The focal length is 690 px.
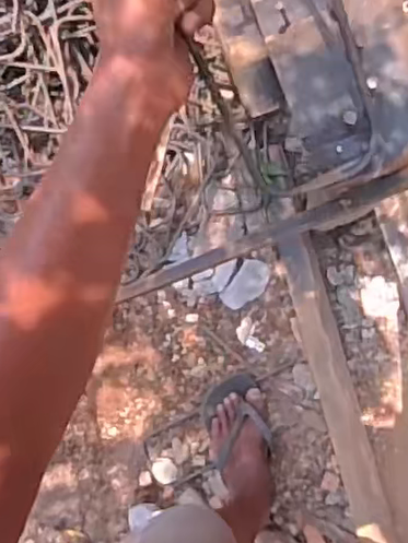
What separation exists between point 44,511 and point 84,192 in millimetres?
1044

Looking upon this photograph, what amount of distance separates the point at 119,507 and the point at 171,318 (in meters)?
0.377

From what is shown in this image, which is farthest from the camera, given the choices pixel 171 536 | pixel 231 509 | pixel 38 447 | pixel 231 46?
pixel 231 509

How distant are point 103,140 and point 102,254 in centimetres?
6.8

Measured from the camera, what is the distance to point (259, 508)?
1299mm

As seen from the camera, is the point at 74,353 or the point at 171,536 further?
the point at 171,536

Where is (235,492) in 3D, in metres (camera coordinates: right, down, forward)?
(0.061, 0.422, 1.315)

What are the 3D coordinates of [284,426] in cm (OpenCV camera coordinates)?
(16.1, 30.7, 135.8)

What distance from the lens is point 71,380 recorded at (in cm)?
38.6

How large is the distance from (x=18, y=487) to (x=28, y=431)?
0.028 m

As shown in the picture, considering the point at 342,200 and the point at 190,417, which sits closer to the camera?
the point at 342,200

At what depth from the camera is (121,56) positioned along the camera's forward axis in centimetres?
41.3

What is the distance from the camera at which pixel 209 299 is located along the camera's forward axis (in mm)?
1359

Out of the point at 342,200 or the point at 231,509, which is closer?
the point at 342,200

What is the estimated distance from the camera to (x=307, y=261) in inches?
51.85

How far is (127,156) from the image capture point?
41.4 cm

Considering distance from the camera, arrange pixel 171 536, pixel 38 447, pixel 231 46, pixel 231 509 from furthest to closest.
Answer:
pixel 231 509, pixel 171 536, pixel 231 46, pixel 38 447

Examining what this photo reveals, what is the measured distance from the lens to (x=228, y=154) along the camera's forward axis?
133.5cm

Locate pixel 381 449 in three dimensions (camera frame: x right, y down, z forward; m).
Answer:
(0.347, 0.349, 1.336)

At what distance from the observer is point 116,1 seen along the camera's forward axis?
41.3cm

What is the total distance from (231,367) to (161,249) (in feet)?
0.894

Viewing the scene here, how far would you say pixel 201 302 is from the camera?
4.459ft

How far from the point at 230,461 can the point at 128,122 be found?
1.029 meters
